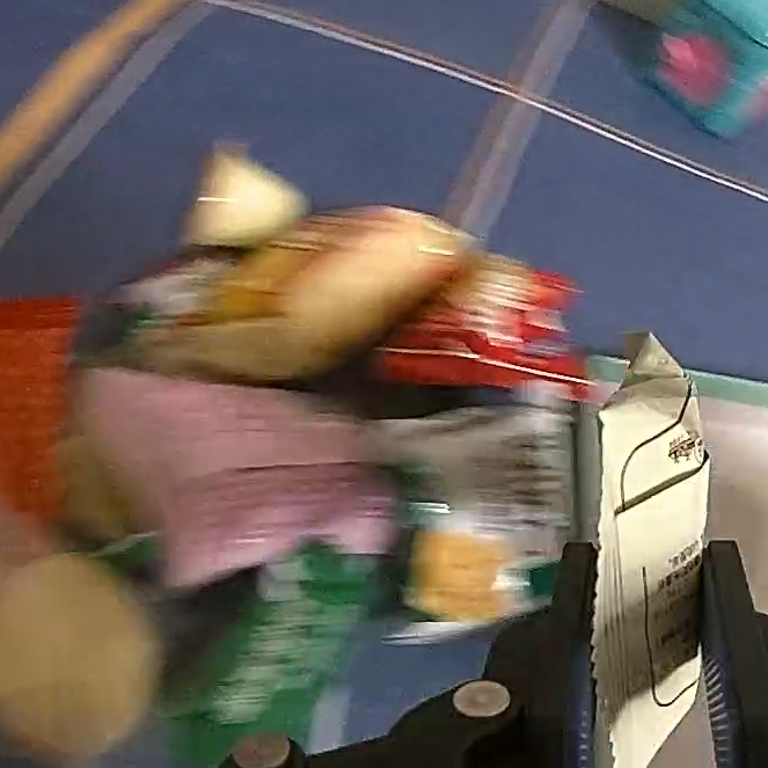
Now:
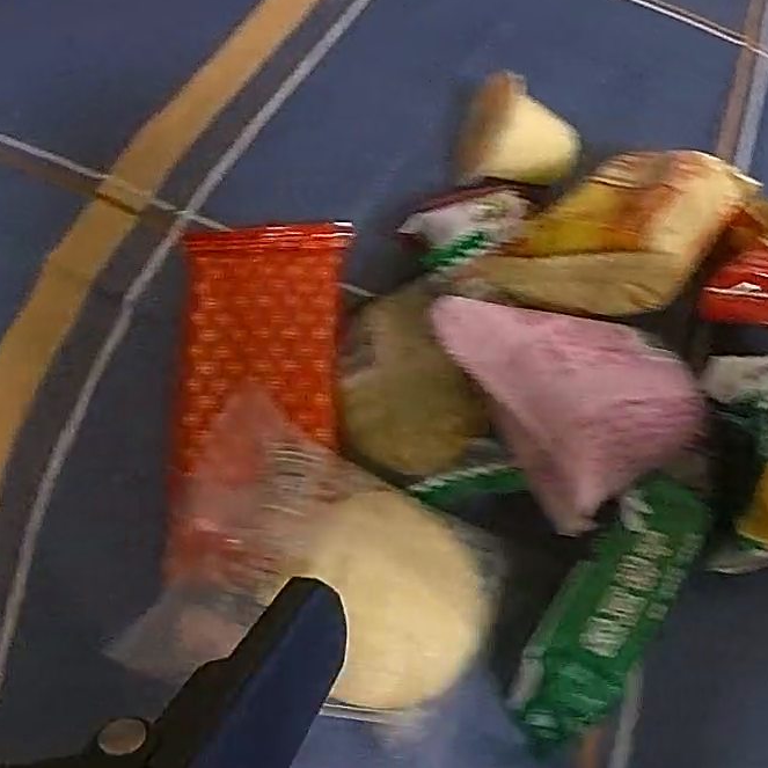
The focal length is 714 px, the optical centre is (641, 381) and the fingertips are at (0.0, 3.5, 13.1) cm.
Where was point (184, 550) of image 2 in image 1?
out of view
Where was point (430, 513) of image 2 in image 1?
[111, 575]
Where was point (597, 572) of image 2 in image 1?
[230, 641]
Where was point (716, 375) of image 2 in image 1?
[378, 439]
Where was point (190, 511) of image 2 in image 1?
out of view
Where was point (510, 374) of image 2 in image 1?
[141, 445]
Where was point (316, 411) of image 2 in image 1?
[34, 476]
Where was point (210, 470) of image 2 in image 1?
out of view
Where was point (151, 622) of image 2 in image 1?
out of view
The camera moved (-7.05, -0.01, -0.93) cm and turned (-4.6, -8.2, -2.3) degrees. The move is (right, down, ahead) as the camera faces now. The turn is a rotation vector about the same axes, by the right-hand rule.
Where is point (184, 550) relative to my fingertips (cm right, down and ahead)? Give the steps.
Same point in image 1: out of view, so can't triangulate
Depth: about 15.7 cm
Right of the camera: about -12.1 cm
Down from the camera: about 4.5 cm
Offset = (right, down, depth) - fingertips = (-12.1, 4.5, 15.7) - (0.0, 3.5, 13.1) = (-12.1, 1.0, 2.6) cm
Would the fingertips close on that exact spot? no
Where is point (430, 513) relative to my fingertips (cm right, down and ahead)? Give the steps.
Same point in image 1: (111, 575)
Lens distortion: too large to triangulate
Depth: about 17.9 cm
Right of the camera: about -5.5 cm
Down from the camera: about 3.5 cm
Offset = (right, down, depth) - fingertips = (-5.5, 3.5, 17.9) - (0.0, 3.5, 13.1) = (-5.5, 0.0, 4.8) cm
Would the fingertips close on that exact spot? no
